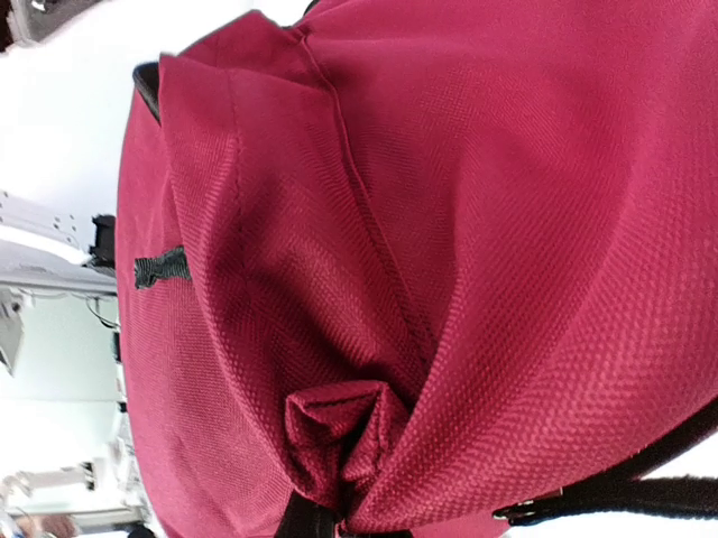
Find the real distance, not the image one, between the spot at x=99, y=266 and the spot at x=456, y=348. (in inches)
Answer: A straight line from the spot at x=99, y=266 to the spot at x=456, y=348 would be 23.1 inches long.
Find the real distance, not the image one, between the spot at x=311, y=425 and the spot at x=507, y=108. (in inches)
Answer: A straight line from the spot at x=311, y=425 to the spot at x=507, y=108 would be 3.7 inches long.
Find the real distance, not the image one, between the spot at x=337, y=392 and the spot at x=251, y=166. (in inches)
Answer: A straight line from the spot at x=337, y=392 to the spot at x=251, y=166 would be 2.6 inches long.
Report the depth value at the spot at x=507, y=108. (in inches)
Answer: The distance between the lens and the spot at x=507, y=108 is 3.7 inches.
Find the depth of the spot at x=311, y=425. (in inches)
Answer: The camera is separated from the spot at x=311, y=425 by 2.9 inches.
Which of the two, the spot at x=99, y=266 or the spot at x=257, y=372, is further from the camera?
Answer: Looking at the spot at x=99, y=266 and the spot at x=257, y=372, the one further back is the spot at x=99, y=266.
